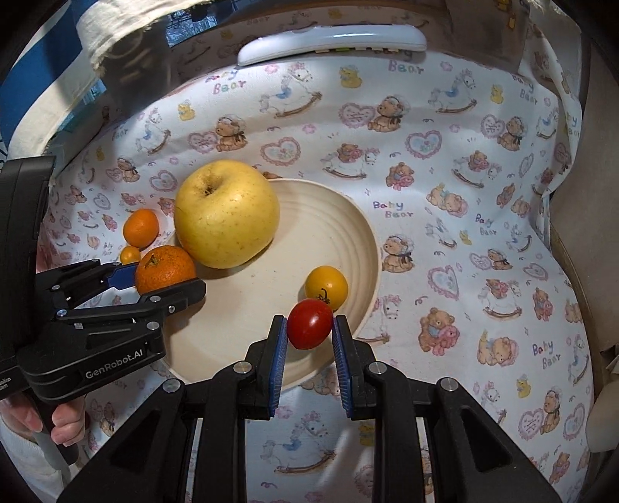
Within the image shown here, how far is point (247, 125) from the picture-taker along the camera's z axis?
166mm

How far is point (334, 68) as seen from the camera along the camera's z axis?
12.6cm

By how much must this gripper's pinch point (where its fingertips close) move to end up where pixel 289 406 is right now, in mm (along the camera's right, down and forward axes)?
(-14, 57, 3)

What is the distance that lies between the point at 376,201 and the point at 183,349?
0.22 m

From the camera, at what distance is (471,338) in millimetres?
135

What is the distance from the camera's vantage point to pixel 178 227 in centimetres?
15.5

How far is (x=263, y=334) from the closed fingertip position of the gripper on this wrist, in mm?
49

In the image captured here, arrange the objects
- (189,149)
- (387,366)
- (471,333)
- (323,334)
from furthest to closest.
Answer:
(189,149) → (471,333) → (323,334) → (387,366)

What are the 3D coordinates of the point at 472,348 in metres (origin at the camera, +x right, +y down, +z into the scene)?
(0.115, 0.062, 0.131)

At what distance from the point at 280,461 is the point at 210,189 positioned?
0.20 metres

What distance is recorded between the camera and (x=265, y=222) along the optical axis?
0.17m

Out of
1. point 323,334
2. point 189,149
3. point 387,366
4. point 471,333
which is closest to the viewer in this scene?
point 387,366

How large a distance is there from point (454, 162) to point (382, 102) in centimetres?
9.8

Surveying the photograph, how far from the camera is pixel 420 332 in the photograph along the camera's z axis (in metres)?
0.15

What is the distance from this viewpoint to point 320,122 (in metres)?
0.17

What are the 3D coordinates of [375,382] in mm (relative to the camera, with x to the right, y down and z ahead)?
(22, 40, 70)

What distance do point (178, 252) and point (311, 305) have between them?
11.1 centimetres

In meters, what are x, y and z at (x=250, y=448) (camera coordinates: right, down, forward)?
(-0.039, 0.123, 0.117)

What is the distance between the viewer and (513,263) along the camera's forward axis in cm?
18.3

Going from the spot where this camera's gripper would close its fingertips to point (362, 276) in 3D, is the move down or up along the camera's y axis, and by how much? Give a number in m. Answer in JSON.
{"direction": "up", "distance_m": 0.025}

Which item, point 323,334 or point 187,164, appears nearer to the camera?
point 323,334

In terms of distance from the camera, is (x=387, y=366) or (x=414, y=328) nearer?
(x=387, y=366)

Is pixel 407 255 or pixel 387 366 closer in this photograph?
pixel 387 366

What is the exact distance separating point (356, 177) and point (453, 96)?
126 mm

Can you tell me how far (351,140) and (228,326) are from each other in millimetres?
183

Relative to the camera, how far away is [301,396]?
0.14 meters

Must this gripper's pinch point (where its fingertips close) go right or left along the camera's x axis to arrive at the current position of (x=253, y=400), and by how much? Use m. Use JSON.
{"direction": "left", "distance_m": 0.019}
